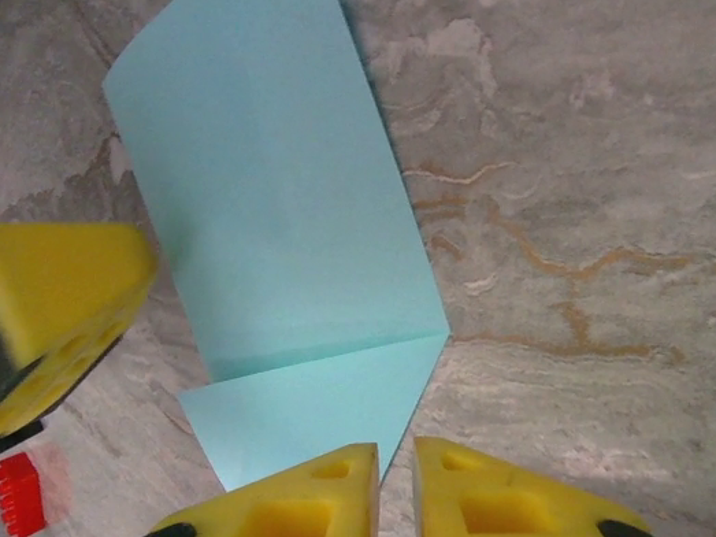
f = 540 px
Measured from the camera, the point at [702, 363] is 8.3 cm away.
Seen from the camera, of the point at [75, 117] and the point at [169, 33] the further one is the point at [75, 117].
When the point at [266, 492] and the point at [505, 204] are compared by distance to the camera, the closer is the point at [266, 492].
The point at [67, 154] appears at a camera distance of 26.1 cm.
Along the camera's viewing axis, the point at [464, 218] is 10.9 cm out.
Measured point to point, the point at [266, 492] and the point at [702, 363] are 7.0 cm apart.
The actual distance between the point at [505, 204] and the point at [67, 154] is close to 23.4 cm.
